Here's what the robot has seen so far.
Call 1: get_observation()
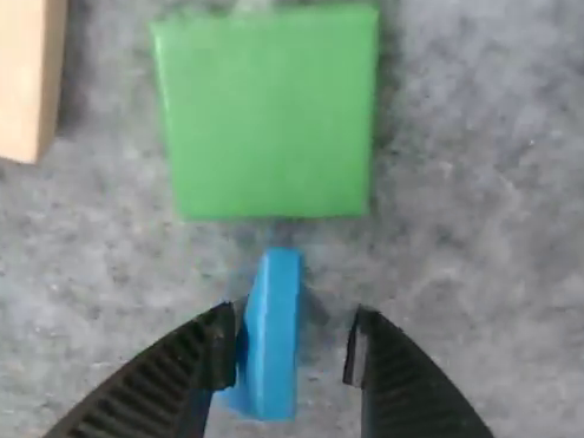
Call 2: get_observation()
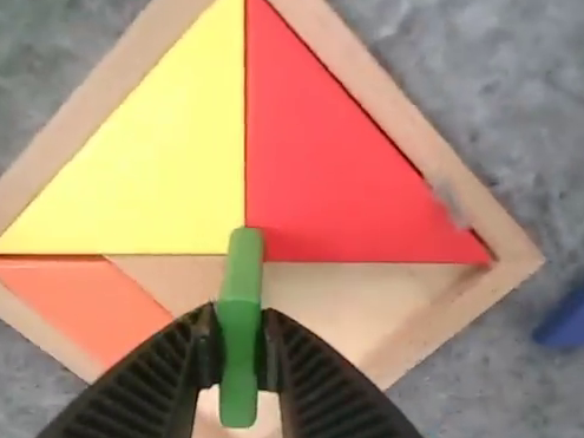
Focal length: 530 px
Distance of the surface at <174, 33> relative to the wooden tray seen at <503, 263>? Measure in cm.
The distance is about 11.2 centimetres.
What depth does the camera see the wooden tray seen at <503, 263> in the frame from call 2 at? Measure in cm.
16.0 centimetres or so.
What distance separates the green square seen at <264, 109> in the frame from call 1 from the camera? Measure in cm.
Roughly 10.6 centimetres.
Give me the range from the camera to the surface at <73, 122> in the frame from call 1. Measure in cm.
I'd estimate 11.6 centimetres.
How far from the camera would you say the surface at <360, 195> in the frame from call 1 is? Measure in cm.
Somewhere near 11.5 centimetres.
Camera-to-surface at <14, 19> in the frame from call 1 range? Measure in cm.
Somewhere near 9.7 centimetres.
